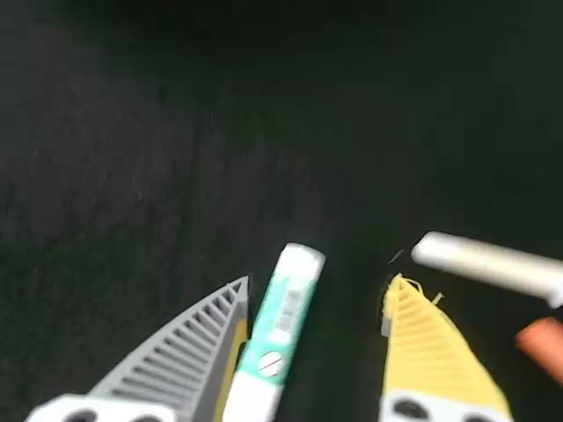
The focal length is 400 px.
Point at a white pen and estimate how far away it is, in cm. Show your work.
Location: (488, 262)
Opposite edges: (485, 282), (497, 245)
Apparent size = √((497 - 485)² + (282 - 245)²) = 39 px
Actual size ≈ 1.9 cm
Distance from the camera = focal length × actual size / apparent size = 400 × 1.9 / 39 = 19.5 cm
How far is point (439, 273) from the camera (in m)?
0.200
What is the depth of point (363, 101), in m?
0.228
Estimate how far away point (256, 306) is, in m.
0.199
